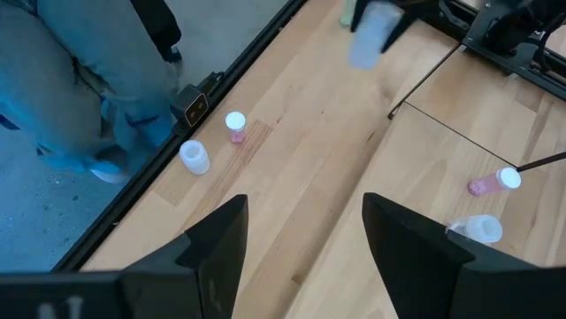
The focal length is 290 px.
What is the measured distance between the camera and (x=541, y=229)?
1.485ft

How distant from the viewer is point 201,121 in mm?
455

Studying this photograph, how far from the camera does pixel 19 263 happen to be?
3.554 feet

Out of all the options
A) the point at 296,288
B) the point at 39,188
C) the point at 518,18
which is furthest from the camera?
the point at 39,188

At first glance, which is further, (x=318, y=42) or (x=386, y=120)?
(x=318, y=42)

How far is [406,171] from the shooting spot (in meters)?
0.412

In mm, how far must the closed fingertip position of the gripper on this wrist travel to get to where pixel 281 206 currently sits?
318

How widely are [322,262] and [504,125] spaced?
42.1 centimetres

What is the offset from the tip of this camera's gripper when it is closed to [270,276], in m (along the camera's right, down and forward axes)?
(-0.026, 0.142, 0.281)

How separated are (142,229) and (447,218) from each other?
0.422m

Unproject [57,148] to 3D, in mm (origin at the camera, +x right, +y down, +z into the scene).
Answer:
(-522, -24, 666)

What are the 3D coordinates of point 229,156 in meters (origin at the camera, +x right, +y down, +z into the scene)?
(-0.079, -0.004, 0.439)

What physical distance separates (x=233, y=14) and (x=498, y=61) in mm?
1282

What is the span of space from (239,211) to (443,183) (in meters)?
0.407

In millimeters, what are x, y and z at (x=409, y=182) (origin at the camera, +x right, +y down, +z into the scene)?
(182, 33, 408)

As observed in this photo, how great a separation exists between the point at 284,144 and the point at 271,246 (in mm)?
154

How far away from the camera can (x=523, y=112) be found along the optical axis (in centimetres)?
52.1

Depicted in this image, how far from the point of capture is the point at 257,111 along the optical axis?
469 mm

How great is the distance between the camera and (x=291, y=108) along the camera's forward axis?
47.6 cm

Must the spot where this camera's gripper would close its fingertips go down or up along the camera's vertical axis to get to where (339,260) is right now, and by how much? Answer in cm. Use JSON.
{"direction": "down", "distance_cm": 11.0}

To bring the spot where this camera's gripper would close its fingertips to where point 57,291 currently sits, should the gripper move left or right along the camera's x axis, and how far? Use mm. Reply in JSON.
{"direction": "left", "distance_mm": 38}

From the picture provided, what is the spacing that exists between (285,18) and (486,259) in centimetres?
55.3

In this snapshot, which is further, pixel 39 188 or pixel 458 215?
pixel 39 188

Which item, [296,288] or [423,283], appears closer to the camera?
[423,283]

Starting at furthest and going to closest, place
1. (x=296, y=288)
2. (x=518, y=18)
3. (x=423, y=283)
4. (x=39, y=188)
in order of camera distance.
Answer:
1. (x=39, y=188)
2. (x=518, y=18)
3. (x=296, y=288)
4. (x=423, y=283)

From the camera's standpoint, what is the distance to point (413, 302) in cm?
7.7

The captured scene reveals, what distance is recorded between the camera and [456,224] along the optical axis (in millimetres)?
387
